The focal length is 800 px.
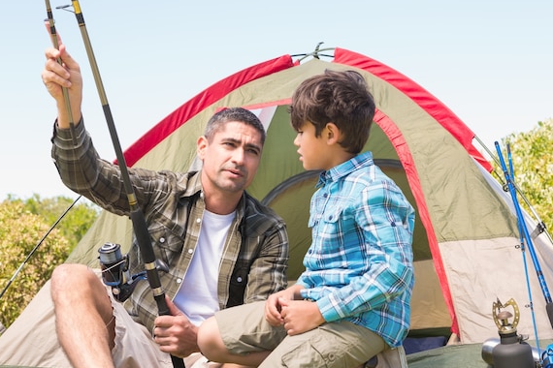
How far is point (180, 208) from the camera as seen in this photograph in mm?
3234

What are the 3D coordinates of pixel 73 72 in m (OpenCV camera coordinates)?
(-0.67, -0.37, 2.63)

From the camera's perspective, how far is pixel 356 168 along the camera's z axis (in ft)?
8.46

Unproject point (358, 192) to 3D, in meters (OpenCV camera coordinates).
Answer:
(0.25, 0.03, 2.47)

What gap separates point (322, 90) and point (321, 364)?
87 cm

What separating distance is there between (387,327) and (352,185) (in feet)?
1.49

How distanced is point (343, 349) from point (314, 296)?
194mm

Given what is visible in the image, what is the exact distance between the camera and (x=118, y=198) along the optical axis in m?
3.09

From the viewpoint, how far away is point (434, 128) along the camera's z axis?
373 centimetres

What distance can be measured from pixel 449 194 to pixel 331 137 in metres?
1.14

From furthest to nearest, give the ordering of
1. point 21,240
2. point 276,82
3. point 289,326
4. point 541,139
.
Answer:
point 541,139
point 21,240
point 276,82
point 289,326

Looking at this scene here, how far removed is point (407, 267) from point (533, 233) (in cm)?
137

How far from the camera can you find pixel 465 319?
3383mm

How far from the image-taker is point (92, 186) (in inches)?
118

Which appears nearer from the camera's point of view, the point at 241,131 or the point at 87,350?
the point at 87,350

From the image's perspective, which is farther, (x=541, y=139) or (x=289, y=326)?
(x=541, y=139)

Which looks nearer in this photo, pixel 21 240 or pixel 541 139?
pixel 21 240

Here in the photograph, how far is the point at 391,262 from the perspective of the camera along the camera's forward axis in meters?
2.35

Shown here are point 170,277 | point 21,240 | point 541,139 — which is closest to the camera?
point 170,277

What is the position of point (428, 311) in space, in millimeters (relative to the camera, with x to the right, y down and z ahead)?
(843, 708, 4435)

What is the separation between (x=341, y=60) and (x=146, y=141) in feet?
3.51

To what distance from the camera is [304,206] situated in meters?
4.78

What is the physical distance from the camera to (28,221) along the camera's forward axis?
628 centimetres
